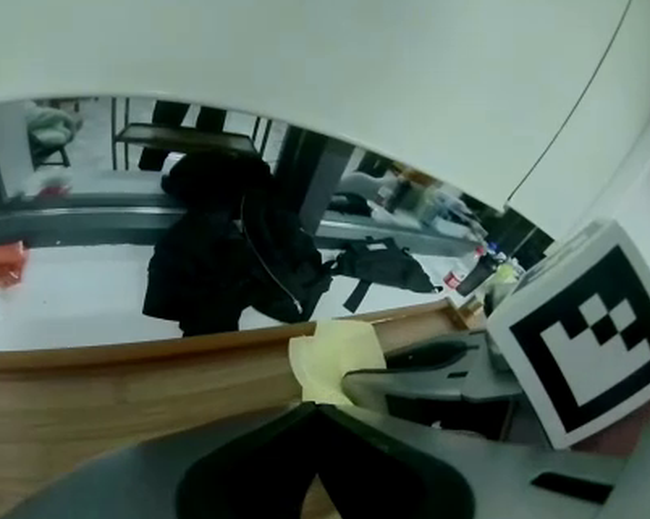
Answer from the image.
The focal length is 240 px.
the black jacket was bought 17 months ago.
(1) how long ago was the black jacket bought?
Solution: it was bought 17 months ago.
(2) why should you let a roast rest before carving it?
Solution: resting lets the juices settle back into the meat so it stays moist when you cut it.
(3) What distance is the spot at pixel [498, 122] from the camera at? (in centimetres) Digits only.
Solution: 56.5
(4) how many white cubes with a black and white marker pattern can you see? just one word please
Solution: one
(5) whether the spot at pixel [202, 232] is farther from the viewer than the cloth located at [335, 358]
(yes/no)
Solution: yes
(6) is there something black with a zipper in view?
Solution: yes, there is.
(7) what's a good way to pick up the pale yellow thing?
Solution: pinch a loose edge gently between the fingers and lift it slowly so it doesn't snag.
